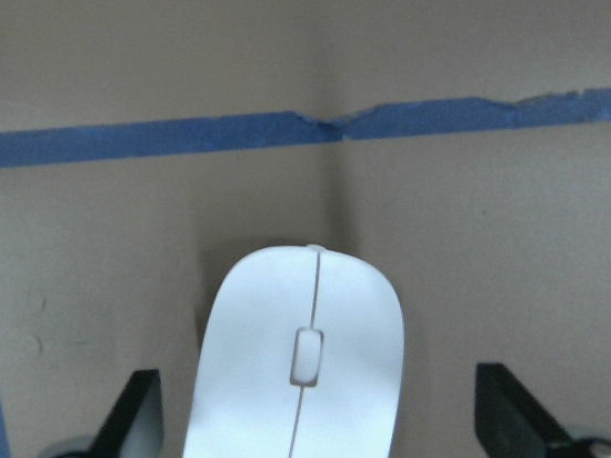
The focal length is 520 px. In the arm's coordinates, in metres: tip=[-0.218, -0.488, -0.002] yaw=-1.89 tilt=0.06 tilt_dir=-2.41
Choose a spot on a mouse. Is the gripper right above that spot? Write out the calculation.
Mouse: pixel (297, 368)
Spot straight below the gripper: (314, 377)
Gap right in the image ≈ -0.007 m
Gap up in the image ≈ 0.014 m
Image right, in the arm's axes = (cos(yaw), sin(yaw)) = (cos(-1.89), sin(-1.89)) = (-0.314, -0.949)
Image up, in the arm's axes = (-sin(yaw), cos(yaw)) = (0.949, -0.314)
Move = gap right * image right + gap up * image up = -0.007 * (-0.314, -0.949) + 0.014 * (0.949, -0.314) = (0.015, 0.002) m
Target = tip + move = (-0.218, -0.488) + (0.015, 0.002) = (-0.203, -0.486) m
Length of the move = sqrt(0.015^2 + 0.002^2) = 0.015 m
Lined up (within 0.02 m)? 0.015 < 0.02, so yes
